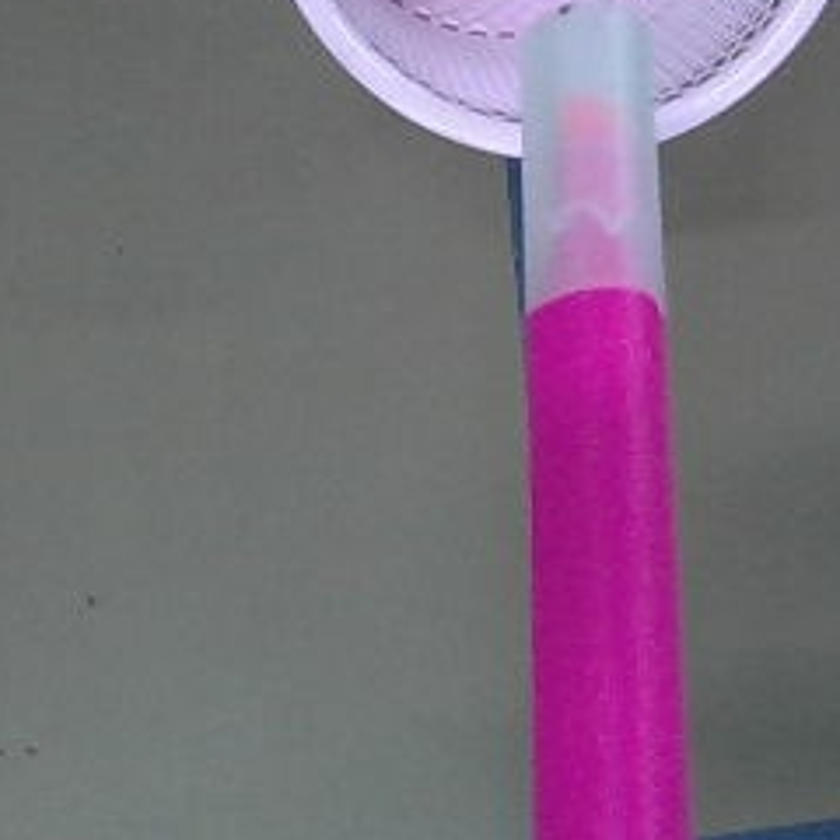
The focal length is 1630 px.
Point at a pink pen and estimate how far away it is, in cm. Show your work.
Pixel: (607, 568)
Edge pixels: (532, 623), (675, 616)
Span in the image = sqrt((675 - 532)^2 + (623 - 616)^2) = 143 px
True span ≈ 1.4 cm
Depth = focal length * true span / span in the image = 1630 * 1.4 / 143 = 16.0 cm
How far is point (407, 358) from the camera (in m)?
0.36
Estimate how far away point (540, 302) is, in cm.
17.4
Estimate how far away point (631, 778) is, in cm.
15.0
